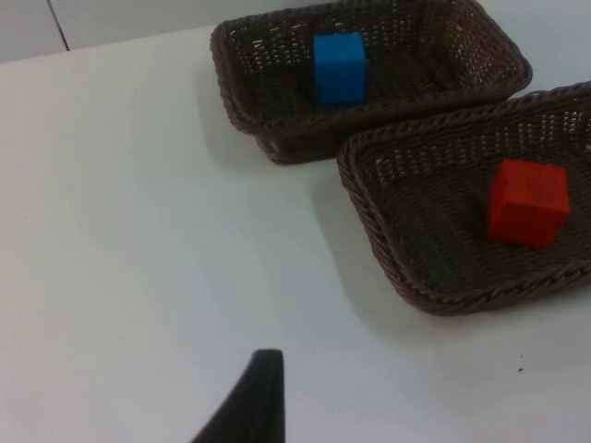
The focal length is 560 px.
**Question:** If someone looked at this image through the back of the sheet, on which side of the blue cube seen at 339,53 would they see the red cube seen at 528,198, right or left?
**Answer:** Left.

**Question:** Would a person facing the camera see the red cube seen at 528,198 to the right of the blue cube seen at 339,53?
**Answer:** No.

